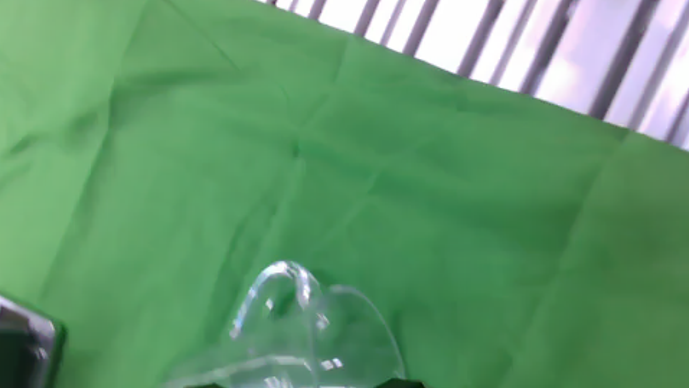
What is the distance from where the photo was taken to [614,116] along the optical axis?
13.00 inches

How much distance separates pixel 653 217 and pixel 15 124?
49.8cm

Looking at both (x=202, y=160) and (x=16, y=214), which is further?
(x=16, y=214)

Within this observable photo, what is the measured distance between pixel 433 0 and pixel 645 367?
22.5 cm

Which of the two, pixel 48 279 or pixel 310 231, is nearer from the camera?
pixel 310 231

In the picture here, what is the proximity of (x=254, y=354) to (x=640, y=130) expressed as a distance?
0.837ft

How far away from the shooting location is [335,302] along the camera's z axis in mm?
388

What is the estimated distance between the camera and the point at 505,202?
0.34m

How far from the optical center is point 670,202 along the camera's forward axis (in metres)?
0.31

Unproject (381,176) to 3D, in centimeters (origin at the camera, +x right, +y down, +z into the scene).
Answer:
(2.1, -1.0, 38.2)

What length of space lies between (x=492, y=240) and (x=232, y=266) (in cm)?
17.4

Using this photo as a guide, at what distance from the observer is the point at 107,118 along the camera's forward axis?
49.8cm

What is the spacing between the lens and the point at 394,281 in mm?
371

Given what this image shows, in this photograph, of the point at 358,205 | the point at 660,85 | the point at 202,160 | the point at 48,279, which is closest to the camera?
the point at 660,85

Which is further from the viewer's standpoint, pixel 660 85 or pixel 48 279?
pixel 48 279

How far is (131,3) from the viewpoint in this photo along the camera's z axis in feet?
1.61

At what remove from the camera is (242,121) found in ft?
1.43

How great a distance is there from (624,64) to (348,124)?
6.00 inches

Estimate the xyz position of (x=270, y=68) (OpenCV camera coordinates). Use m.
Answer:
(-0.049, -0.083, 0.430)

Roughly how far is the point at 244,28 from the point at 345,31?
0.08 m

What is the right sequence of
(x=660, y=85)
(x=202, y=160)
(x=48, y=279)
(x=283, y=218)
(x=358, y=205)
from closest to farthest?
1. (x=660, y=85)
2. (x=358, y=205)
3. (x=283, y=218)
4. (x=202, y=160)
5. (x=48, y=279)

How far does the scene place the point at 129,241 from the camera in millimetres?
476

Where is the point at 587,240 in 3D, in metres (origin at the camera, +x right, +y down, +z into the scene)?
(0.118, 0.023, 0.323)
